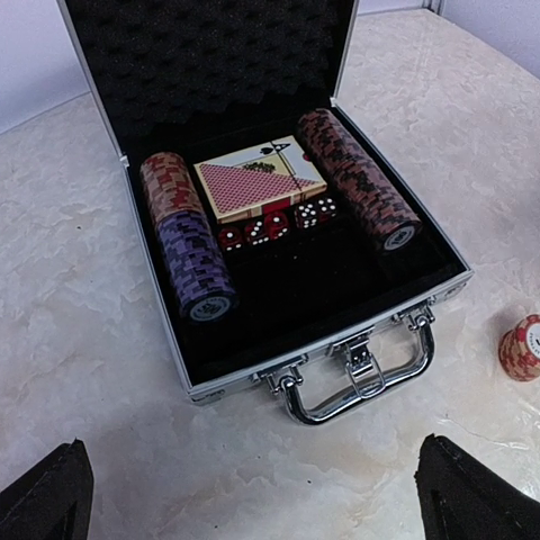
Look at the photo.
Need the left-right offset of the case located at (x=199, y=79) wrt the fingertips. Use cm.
Roughly 3.7 cm to the left for the case located at (x=199, y=79).
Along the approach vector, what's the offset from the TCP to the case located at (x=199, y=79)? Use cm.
25.8 cm or so.
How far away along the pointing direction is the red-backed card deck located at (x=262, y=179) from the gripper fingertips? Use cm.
Still 24.4 cm.
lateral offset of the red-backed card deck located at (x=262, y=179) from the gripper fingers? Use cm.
About 1.2 cm to the right, I think.
